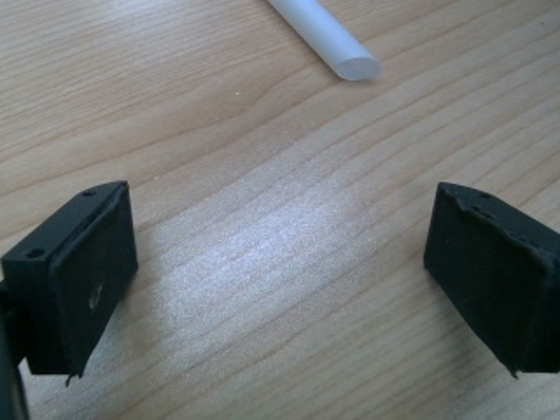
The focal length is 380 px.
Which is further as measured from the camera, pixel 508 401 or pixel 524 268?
pixel 508 401

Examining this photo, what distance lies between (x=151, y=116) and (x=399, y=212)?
0.271ft

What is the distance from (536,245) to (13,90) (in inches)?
5.92

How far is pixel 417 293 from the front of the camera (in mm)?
103

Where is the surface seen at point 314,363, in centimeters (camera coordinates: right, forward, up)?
(0.8, 9.4, -3.8)

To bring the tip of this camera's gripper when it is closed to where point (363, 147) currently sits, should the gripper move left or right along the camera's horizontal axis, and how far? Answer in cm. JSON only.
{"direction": "right", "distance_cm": 2.3}

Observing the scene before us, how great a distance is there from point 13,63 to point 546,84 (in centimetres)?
18.6

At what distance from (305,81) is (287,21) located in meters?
0.028

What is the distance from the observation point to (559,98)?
0.135m

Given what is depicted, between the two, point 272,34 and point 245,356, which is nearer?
point 245,356

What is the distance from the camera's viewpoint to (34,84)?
0.401ft

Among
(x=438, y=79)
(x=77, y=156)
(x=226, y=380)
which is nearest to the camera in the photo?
(x=226, y=380)

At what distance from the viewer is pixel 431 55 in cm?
14.0

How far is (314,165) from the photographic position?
0.117m

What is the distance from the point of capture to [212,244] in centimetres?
10.4

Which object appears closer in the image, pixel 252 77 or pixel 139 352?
pixel 139 352

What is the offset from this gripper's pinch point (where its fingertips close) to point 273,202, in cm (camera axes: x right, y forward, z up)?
(-0.5, -0.1, 0.4)

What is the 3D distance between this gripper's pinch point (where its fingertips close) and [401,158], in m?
0.040

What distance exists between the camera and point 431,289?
10.4cm

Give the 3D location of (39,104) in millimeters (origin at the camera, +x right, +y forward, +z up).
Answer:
(-79, 119, 35)

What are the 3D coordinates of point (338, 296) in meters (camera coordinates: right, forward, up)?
(0.015, 0.101, -0.023)

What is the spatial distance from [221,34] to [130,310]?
10.1cm

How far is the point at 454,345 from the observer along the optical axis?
9.8 cm

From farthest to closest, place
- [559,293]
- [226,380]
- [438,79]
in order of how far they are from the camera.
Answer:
[438,79], [226,380], [559,293]

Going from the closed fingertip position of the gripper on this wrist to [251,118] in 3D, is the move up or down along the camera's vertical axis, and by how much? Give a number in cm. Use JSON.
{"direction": "up", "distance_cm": 3.2}

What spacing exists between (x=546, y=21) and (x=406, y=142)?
85mm

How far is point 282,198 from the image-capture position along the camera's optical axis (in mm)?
112
